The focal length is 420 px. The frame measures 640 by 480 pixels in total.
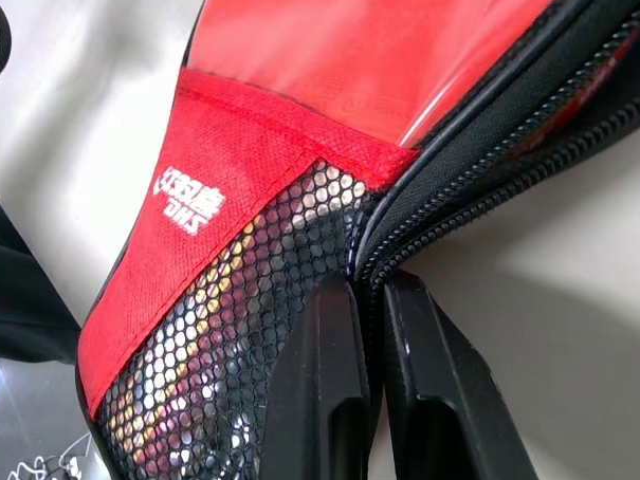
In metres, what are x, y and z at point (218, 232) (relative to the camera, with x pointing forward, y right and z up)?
(0.114, -0.028, 0.002)

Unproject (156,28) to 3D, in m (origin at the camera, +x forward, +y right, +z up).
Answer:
(0.226, -0.089, 0.115)

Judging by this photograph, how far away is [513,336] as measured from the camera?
9.3 cm

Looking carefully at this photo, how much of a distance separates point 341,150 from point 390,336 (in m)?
0.046

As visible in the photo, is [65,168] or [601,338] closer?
[601,338]

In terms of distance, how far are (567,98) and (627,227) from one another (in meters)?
0.036

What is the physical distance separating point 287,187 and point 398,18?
4.9cm

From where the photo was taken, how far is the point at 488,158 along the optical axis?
7.2 centimetres

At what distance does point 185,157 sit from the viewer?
0.131m

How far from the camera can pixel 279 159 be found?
107 millimetres

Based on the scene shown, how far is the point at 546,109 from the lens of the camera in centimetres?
6.9

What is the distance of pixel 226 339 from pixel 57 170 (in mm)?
206

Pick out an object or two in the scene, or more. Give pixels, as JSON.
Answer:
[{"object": "mesh", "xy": [232, 310]}]

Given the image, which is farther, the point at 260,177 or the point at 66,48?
the point at 66,48

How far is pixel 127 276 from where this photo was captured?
5.55 inches

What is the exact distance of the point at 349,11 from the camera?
4.36 inches

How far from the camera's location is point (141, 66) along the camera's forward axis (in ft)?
0.739

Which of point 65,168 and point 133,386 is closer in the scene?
point 133,386
